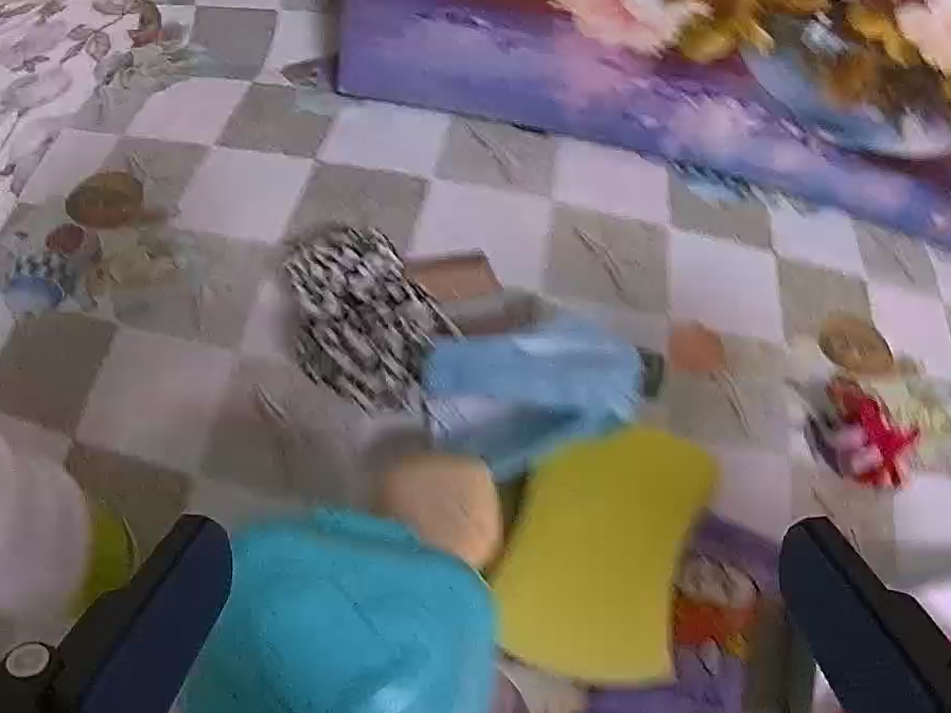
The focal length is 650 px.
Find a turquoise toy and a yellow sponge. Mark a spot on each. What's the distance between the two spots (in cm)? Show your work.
Turquoise toy: at (341, 676), depth ≈ 14.6 cm
Yellow sponge: at (583, 580), depth ≈ 21.7 cm
Offset across the image ≈ 7.0 cm
Depth offset = 21.7 - 14.6 = 7.1 cm
Straight-line distance = √(offset across the image² + depth offset²) = √(7.0² + 7.1²) = 10.0 cm
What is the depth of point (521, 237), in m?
0.334
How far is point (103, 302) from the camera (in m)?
0.284
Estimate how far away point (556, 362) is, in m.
0.240
